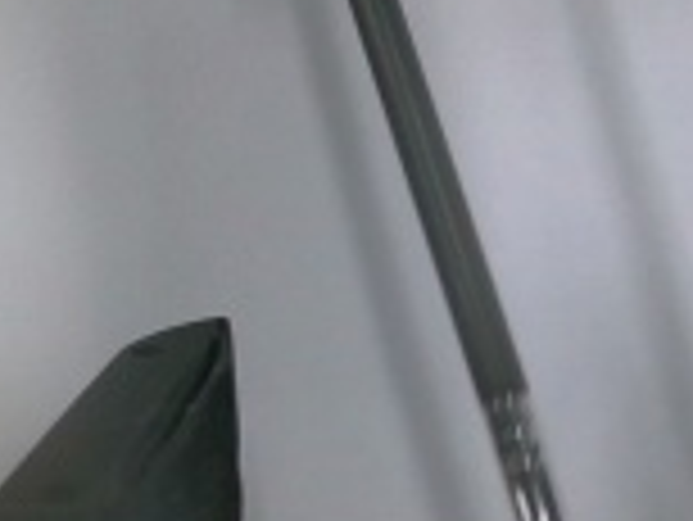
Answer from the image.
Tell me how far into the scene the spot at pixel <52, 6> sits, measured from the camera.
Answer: 0.19 metres
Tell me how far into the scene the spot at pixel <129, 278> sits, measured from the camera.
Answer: 0.17 metres
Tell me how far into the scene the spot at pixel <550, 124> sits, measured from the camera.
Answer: 0.16 metres
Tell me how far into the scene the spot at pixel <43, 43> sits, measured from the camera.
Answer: 0.18 metres
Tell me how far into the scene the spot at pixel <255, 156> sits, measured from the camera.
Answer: 0.17 metres
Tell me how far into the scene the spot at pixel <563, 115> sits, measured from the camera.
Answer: 0.16 metres
